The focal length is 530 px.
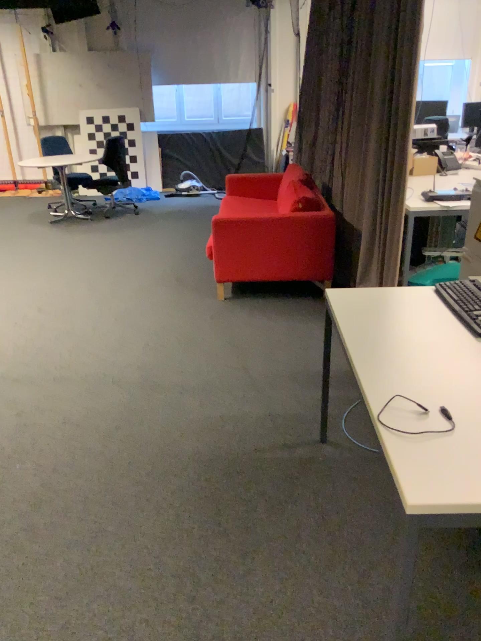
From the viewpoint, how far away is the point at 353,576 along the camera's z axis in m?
1.72

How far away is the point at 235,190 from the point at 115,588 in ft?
12.1

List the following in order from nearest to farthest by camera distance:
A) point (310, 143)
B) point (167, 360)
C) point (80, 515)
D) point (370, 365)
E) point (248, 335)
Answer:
point (370, 365)
point (80, 515)
point (167, 360)
point (248, 335)
point (310, 143)

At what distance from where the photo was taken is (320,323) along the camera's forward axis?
3520mm

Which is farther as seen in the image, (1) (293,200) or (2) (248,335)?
(1) (293,200)

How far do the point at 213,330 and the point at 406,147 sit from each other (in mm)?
1608

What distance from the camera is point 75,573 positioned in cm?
176

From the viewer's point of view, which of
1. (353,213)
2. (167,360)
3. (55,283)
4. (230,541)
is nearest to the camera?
(230,541)

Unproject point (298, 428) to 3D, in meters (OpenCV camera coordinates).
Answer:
(0.27, 0.53, 2.47)

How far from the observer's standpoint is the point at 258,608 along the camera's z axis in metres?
1.63

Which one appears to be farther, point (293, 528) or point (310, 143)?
point (310, 143)

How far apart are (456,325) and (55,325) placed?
8.95 ft

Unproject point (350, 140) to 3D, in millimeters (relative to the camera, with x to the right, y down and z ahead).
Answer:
(787, -1225, 3750)

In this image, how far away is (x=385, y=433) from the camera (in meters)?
1.23

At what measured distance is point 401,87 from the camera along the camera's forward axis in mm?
2826

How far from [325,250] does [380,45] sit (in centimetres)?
137

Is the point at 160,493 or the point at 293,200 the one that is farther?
the point at 293,200

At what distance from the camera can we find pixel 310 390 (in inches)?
110

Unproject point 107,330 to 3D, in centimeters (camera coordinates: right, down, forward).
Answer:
(-88, 11, 354)

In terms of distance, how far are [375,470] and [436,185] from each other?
7.99 feet

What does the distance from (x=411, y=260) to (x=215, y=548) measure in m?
2.93

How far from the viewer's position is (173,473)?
221 cm

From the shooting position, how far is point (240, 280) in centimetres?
399
